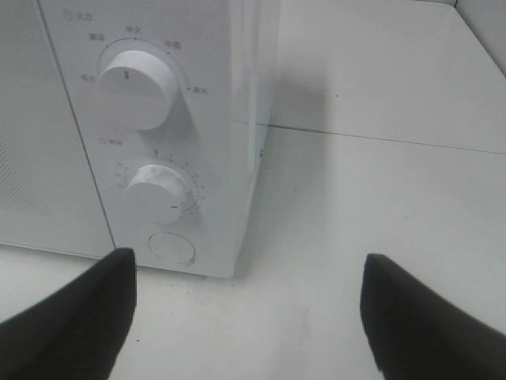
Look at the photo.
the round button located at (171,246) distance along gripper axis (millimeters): 150
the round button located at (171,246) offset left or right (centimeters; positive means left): 5.7
